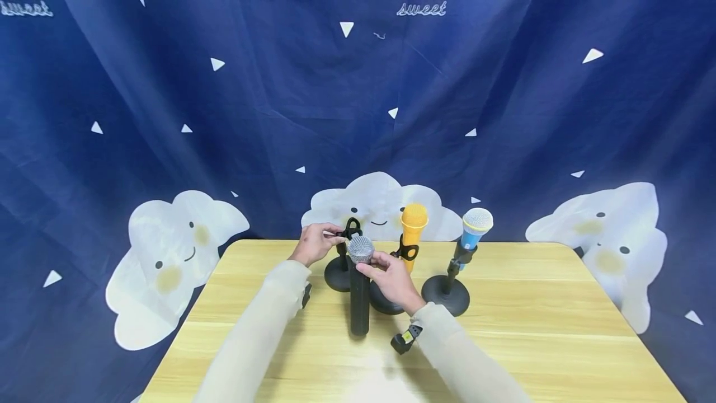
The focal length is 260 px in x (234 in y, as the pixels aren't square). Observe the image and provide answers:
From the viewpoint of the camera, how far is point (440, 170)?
2.010ft

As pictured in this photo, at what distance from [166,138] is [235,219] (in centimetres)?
33.7

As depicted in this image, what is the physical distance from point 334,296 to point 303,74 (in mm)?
548

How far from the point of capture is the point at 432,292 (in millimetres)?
629

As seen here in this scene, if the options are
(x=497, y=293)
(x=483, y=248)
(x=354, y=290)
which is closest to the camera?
(x=354, y=290)

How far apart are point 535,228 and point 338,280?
56.0 cm

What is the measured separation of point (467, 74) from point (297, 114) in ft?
1.07

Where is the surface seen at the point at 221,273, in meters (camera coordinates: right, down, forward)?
(-0.379, 0.219, 0.712)

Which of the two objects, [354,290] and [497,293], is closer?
[354,290]

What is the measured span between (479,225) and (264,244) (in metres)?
0.62

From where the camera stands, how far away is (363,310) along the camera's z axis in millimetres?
520

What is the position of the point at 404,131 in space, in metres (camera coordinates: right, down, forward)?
(0.088, -0.157, 0.530)

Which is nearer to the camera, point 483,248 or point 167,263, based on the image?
point 167,263

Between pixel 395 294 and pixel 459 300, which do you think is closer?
pixel 395 294

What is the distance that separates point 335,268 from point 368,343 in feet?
0.69

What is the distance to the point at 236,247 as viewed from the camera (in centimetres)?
78.0

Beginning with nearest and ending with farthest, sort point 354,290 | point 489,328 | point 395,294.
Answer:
point 395,294 → point 354,290 → point 489,328

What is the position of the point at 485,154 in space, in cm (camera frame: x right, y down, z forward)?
(27.5, -11.3, 57.8)

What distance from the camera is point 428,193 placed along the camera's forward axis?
2.177 ft

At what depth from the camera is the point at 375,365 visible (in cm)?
53.2

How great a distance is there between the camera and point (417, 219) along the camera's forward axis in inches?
18.15

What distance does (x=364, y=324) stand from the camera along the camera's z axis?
1.741 feet

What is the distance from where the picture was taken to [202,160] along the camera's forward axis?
635mm
